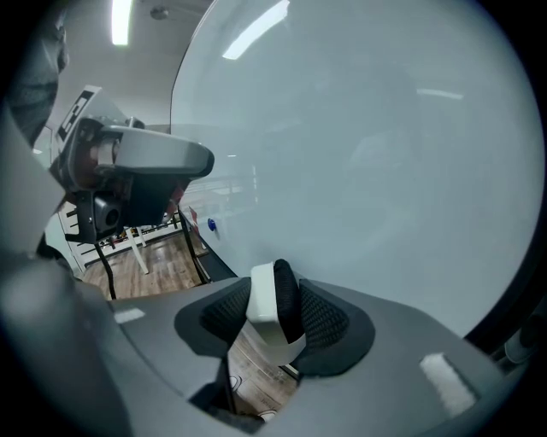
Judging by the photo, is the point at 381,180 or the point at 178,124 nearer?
the point at 381,180

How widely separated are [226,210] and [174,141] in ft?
0.504

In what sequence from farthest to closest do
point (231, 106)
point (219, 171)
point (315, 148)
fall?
point (219, 171) > point (231, 106) > point (315, 148)

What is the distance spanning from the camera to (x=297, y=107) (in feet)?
0.271

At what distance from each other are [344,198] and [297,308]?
94 mm

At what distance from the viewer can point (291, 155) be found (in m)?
0.101

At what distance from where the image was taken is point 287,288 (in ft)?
0.328

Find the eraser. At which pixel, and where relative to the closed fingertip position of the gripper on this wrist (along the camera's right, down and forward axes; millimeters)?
(266, 308), offset (1, 21, -14)

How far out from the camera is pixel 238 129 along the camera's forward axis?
141 millimetres

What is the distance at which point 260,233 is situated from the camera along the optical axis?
0.531 feet

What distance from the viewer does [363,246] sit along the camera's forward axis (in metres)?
0.078

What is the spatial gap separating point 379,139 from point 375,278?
9.2 centimetres

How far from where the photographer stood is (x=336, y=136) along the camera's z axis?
0.072m

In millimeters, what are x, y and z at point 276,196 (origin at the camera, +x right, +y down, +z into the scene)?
(3, -21, 126)

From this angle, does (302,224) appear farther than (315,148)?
Yes

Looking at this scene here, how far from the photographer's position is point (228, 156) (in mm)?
170

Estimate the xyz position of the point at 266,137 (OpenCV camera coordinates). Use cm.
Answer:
(-0.7, -7.8, 11.4)

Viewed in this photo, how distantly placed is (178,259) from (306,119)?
2207mm
